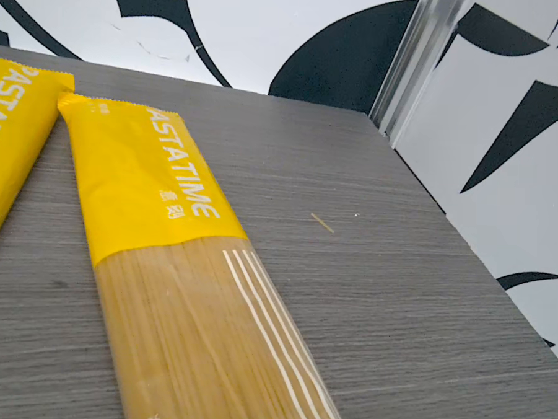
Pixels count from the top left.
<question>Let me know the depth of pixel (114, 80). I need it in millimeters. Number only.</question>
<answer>383</answer>
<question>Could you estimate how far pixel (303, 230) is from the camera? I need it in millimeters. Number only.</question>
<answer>297</answer>
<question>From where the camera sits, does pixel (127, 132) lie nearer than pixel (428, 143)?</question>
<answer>yes</answer>
